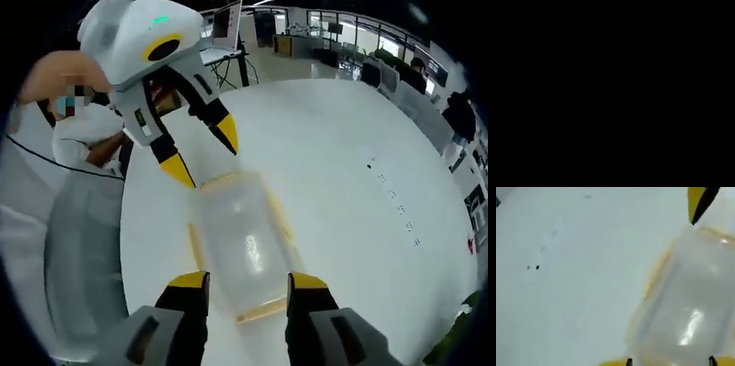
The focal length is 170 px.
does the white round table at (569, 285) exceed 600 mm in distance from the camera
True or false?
False.
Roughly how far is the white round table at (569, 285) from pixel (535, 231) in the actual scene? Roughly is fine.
218 mm.
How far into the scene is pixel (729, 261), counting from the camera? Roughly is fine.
235 mm.
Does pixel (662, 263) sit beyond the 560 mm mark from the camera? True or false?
False.
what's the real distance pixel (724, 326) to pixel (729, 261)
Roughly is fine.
108 mm.
